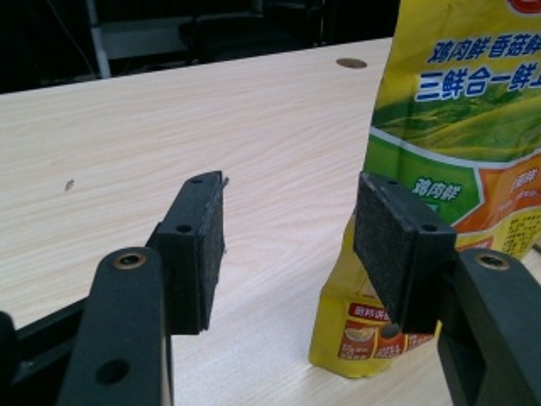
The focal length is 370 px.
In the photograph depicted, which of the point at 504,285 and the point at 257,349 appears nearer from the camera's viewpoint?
the point at 504,285

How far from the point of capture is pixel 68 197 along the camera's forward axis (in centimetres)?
28.6

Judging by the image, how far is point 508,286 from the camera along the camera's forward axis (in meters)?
0.064

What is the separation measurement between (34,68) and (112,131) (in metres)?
1.317

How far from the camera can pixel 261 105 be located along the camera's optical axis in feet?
1.431

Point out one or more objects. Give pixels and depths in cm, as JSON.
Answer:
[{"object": "pouch", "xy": [484, 127], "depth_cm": 11.3}]

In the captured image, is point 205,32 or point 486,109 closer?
point 486,109

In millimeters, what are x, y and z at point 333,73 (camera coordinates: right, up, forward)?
(93, 190, 537)

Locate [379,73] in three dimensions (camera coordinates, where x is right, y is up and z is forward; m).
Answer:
(0.165, 0.196, 0.554)

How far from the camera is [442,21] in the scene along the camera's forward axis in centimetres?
8.6

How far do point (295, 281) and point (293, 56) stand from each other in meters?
0.453

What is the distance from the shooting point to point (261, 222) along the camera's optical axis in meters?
0.279

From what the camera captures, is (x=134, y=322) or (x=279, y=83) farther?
(x=279, y=83)

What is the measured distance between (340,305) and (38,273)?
18.9 centimetres

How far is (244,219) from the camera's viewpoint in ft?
0.922

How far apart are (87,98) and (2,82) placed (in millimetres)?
1314

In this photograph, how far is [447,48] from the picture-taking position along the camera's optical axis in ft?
0.300

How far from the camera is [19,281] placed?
22.3 centimetres
